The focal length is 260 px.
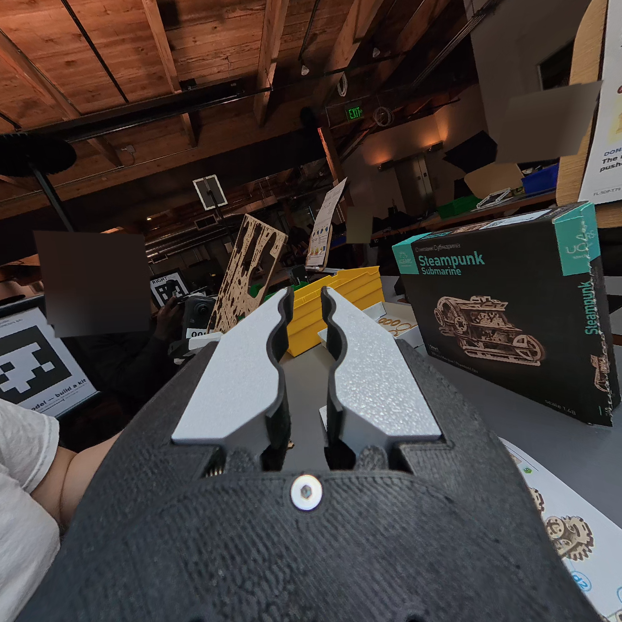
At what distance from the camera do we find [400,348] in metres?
0.09

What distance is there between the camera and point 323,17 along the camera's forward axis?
331.2cm

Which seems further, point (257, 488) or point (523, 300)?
point (523, 300)

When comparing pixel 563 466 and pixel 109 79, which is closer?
pixel 563 466

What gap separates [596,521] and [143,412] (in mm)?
250

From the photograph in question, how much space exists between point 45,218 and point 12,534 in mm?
5759

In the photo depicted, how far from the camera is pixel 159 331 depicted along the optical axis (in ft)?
3.26

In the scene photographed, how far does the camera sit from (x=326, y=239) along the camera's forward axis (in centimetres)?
127.3

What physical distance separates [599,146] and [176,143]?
5679 mm

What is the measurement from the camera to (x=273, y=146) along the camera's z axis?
4955mm

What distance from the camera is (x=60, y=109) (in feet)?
9.08

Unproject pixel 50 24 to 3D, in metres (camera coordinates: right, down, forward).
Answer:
(-2.253, -2.474, 2.256)

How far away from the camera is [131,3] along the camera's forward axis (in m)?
2.32

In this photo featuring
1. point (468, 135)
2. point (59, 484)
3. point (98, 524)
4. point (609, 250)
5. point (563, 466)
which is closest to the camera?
point (98, 524)

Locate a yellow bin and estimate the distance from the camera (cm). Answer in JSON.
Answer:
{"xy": [356, 290], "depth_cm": 60.5}

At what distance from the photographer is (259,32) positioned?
3174mm

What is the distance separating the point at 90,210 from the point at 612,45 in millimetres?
5814

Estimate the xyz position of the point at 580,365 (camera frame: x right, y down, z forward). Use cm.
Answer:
(20.1, 4.1, 19.5)
